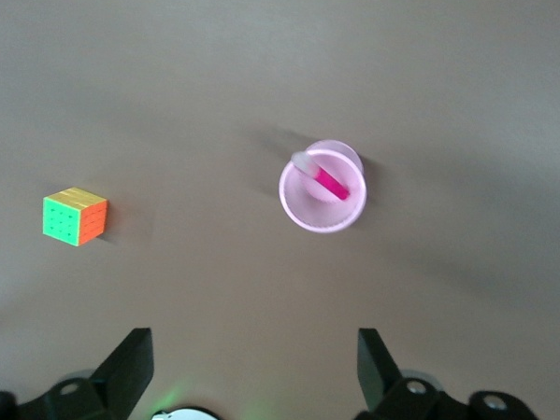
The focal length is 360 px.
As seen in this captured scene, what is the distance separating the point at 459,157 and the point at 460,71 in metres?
0.096

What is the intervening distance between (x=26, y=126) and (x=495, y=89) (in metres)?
0.640

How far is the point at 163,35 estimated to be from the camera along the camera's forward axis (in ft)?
1.510

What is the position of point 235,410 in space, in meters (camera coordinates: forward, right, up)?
(0.634, -0.080, -0.356)

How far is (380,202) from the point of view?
466 mm

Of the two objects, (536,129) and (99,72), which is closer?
(536,129)

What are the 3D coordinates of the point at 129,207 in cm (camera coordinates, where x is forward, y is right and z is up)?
(55.2, -23.0, 0.3)

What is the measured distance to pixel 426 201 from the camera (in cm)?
45.3

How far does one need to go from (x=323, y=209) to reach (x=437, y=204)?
0.143 m

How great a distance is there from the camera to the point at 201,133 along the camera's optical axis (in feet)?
1.607

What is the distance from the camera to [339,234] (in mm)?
492

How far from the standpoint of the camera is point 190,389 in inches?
25.33

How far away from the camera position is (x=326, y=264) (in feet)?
1.670

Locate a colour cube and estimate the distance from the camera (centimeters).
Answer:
(74, 216), 50.5 centimeters

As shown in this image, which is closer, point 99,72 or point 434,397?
point 434,397

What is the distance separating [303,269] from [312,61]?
0.276 m

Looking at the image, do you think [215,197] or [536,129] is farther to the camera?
[215,197]

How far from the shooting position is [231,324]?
578 millimetres
